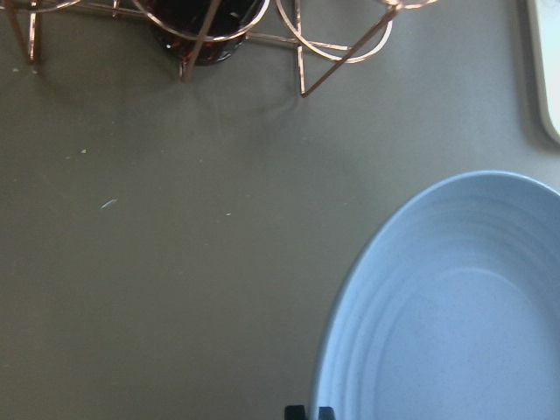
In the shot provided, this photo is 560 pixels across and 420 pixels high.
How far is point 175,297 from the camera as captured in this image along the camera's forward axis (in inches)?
10.02

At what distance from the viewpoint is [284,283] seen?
284 mm

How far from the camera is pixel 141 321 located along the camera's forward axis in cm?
24.5

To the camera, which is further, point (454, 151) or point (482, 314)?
point (454, 151)

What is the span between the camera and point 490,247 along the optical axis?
222 millimetres

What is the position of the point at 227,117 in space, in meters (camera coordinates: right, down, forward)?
(-0.037, -0.066, 0.284)

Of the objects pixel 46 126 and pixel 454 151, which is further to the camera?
pixel 454 151

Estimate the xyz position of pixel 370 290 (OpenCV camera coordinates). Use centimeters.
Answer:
(4.2, 3.6, 18.8)

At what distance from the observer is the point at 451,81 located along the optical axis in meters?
0.370

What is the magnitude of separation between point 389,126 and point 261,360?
0.685ft

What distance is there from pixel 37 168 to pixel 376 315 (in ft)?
0.673

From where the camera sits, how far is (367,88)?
333 mm

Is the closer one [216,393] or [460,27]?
[216,393]

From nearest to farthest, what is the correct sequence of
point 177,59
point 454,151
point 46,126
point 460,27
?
1. point 46,126
2. point 177,59
3. point 454,151
4. point 460,27

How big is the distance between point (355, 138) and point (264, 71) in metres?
0.087

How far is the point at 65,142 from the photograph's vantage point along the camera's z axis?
243mm

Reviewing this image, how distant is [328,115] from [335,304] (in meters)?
0.183

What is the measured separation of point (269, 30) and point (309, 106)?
0.063m

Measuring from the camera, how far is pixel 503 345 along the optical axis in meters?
0.220

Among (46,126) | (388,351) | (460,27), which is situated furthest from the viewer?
(460,27)

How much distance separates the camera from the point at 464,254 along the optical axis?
0.217 metres

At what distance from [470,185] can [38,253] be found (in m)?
0.235

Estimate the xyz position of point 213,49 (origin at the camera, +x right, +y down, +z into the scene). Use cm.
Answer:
(-4.1, -10.0, 24.9)
